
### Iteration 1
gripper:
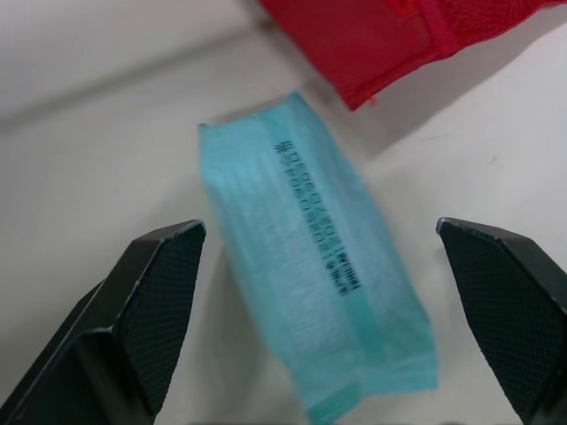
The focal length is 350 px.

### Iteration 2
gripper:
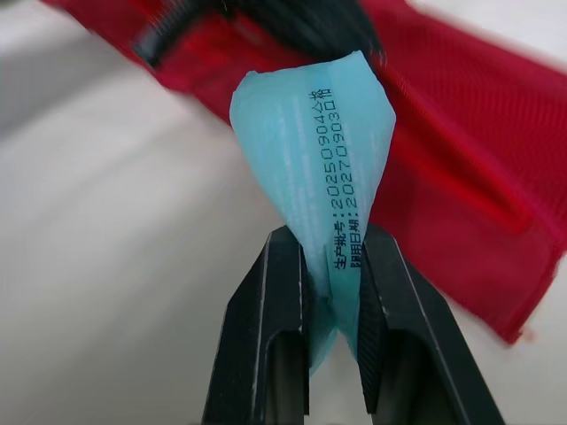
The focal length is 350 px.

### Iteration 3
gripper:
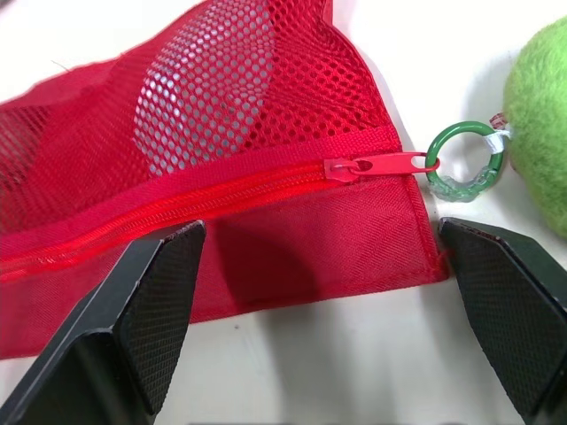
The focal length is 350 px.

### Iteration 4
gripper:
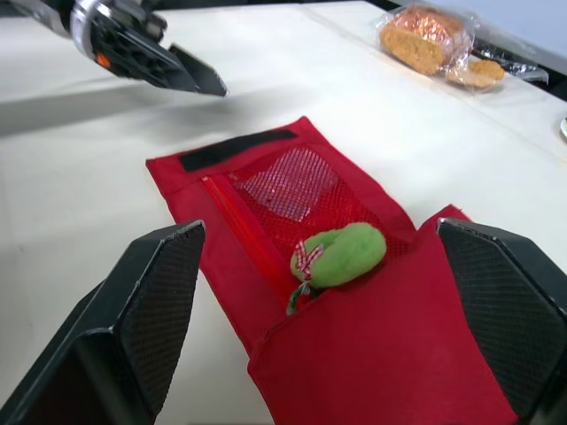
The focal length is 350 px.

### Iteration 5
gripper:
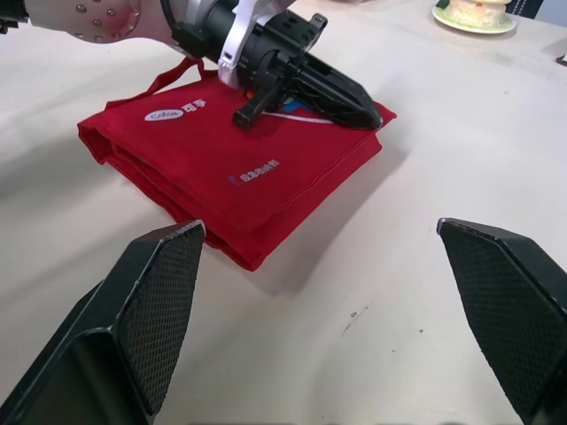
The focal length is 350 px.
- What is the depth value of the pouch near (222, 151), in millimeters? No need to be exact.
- Estimated at 227 mm.
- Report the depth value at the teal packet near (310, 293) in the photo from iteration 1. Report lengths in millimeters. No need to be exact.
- It's roughly 92 mm from the lens.
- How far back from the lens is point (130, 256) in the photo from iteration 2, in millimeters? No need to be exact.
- About 153 mm.
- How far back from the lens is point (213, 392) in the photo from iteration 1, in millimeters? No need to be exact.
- Its depth is about 100 mm.
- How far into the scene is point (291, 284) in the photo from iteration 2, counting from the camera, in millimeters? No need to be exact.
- Depth: 63 mm.
